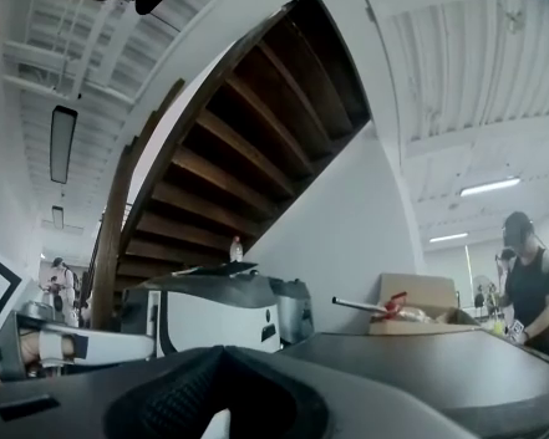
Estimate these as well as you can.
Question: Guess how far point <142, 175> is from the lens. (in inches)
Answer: 50.0

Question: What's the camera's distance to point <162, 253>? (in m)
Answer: 1.420

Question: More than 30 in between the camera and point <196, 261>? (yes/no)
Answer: yes

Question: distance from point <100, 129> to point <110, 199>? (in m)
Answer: 0.927

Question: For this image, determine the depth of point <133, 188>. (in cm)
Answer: 133.1

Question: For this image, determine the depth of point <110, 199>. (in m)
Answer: 1.229

